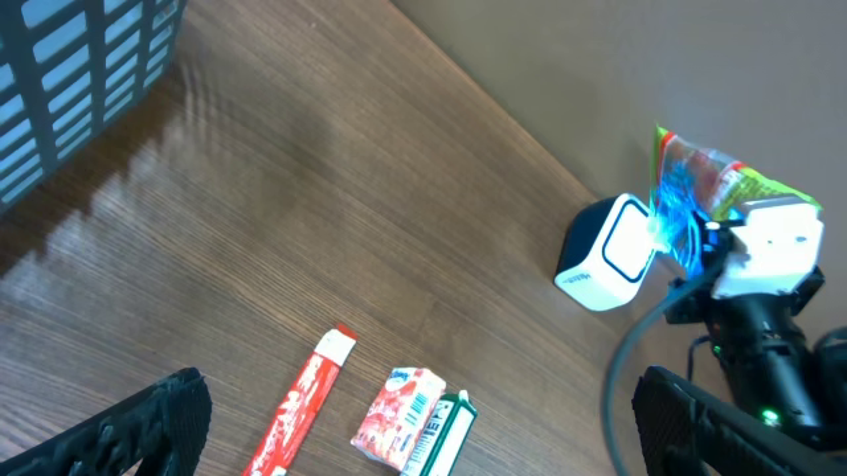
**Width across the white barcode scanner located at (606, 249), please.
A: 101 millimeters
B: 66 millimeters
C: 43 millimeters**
A: 101 millimeters

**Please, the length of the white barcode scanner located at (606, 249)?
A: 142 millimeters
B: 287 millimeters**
A: 142 millimeters

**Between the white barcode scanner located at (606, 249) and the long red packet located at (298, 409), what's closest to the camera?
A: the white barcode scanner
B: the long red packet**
B: the long red packet

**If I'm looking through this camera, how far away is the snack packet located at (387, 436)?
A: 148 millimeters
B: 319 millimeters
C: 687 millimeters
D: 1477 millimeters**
B: 319 millimeters

